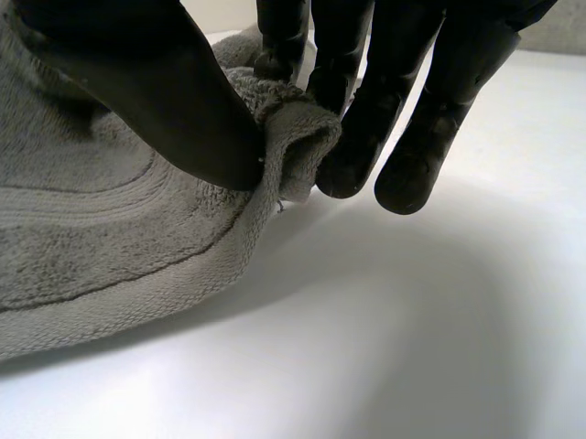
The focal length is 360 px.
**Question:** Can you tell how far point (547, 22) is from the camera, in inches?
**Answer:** I'd estimate 22.3 inches.

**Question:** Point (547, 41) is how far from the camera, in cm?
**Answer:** Its depth is about 57.3 centimeters.

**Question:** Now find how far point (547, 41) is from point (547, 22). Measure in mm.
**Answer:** 28 millimeters or so.

